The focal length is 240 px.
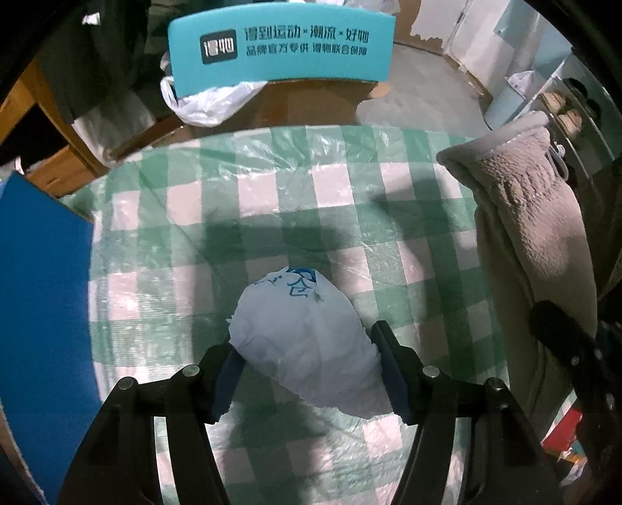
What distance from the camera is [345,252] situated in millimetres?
175

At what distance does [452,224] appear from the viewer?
0.190 m

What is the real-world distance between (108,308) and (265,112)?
0.378 metres

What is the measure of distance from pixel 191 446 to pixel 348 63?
435 mm

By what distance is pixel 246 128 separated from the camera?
1.248ft

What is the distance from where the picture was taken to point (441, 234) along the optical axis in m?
0.187

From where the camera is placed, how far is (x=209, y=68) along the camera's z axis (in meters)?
0.232

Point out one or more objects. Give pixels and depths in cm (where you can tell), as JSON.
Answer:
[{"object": "teal box", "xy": [280, 53]}, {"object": "blue panel", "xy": [43, 291]}, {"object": "white plastic bag", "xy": [210, 103], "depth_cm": 26.9}]

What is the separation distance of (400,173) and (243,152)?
0.440 ft

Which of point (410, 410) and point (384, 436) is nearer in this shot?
point (410, 410)

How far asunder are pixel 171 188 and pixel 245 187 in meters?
0.061

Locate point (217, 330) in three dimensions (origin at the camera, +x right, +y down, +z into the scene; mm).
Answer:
(-62, 47, 149)

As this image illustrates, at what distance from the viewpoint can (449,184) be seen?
194 mm

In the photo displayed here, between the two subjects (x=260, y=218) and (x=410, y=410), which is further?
(x=260, y=218)

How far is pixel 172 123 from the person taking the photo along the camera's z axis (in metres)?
0.438

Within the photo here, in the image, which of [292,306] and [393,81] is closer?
[292,306]

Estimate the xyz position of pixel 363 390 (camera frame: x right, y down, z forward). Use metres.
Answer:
(0.023, 0.054, 0.088)

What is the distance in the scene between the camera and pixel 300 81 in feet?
0.973
